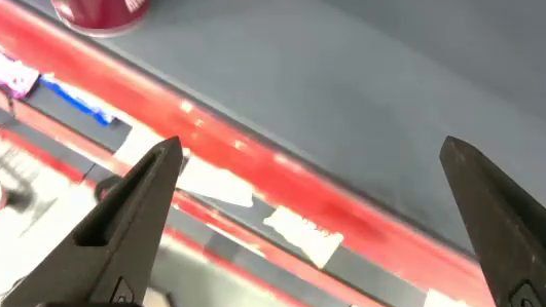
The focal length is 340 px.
depth of the surface at [187, 90] (mm): 243
real distance the surface at [74, 195] to the surface at [485, 105] (mm): 1185
Distance (the surface at [187, 90], the surface at [254, 129]) (mm): 55
the surface at [373, 91] range from camera (mm): 267
point-to-point distance the surface at [373, 91]–the surface at [197, 68] (mm): 135
